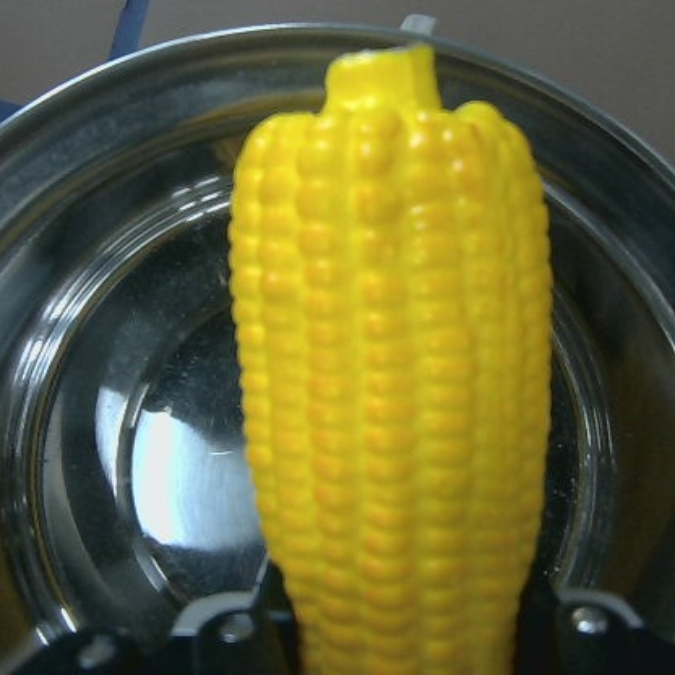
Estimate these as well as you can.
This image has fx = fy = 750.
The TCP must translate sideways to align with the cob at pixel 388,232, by 4 mm to the left.
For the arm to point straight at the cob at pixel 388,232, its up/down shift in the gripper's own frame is 70 mm up.
